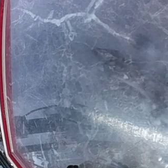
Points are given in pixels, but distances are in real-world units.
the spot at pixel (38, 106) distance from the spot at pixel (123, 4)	16.6 cm
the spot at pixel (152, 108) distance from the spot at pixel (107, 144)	5.8 cm
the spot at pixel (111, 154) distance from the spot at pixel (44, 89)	10.7 cm
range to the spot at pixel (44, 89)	20.7 cm
